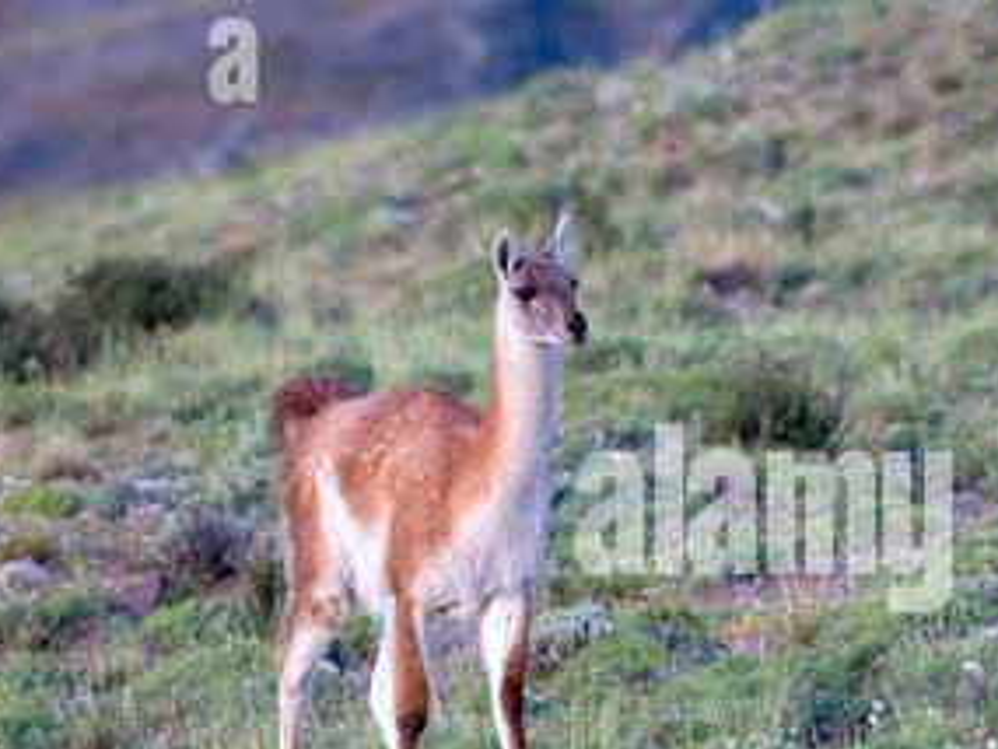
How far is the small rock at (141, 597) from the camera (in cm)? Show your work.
Opposite edges: (138, 572), (138, 619)
Physical size ≈ 22.8 cm
Size in the image = 619 - 572 = 47 px
Focal length ≈ 3050 px
Distance from the camera = focal length · physical size / size in the image = 3050 · 22.8 / 47 = 1479.6 cm
